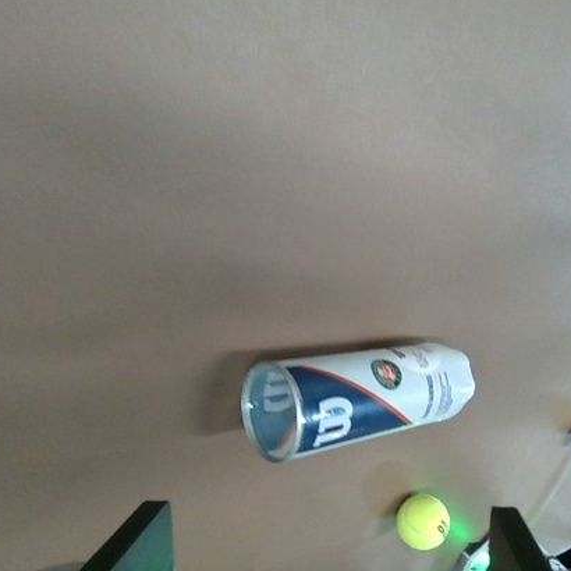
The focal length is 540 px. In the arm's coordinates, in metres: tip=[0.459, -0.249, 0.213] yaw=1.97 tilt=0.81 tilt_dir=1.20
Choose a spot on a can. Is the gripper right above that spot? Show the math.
Can: at (360, 400)
Where the gripper would land: (111, 266)
Offset right in the image ≈ 0.124 m
Offset up in the image ≈ -0.125 m
Image right, in the arm's axes = (cos(yaw), sin(yaw)) = (cos(1.97), sin(1.97)) = (-0.389, 0.921)
Image up, in the arm's axes = (-sin(yaw), cos(yaw)) = (-0.921, -0.389)
Move = offset right × image right + offset up × image up = 0.124 × (-0.389, 0.921) + (-0.125) × (-0.921, -0.389) = (0.067, 0.163) m
Target = tip + move = (0.459, -0.249) + (0.067, 0.163) = (0.526, -0.086) m
Distance to move = √(0.067² + 0.163²) = 0.176 m
Lined up (within 0.02 m)? 0.176 ≥ 0.02, so no
